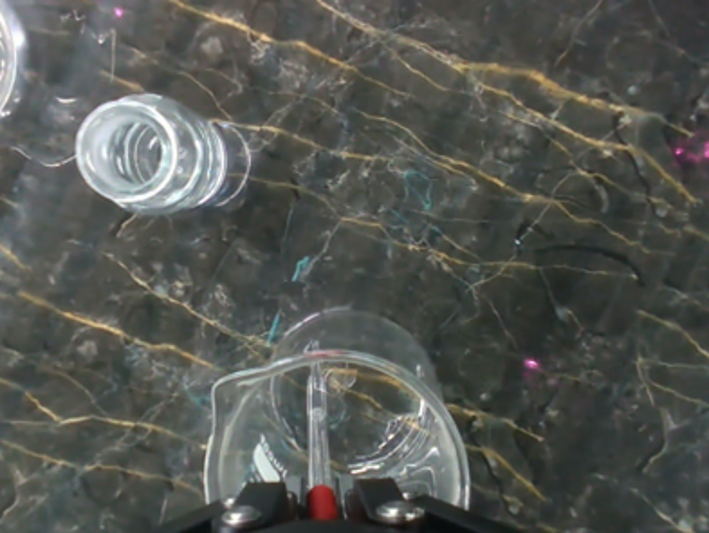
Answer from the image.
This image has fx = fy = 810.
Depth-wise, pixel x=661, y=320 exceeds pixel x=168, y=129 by 3 inches.
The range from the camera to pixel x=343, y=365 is 14 inches.
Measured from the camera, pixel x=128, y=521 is 15 inches away.
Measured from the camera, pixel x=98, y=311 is 15 inches away.
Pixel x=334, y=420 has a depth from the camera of 15 inches.
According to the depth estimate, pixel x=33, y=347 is 15 inches from the camera.
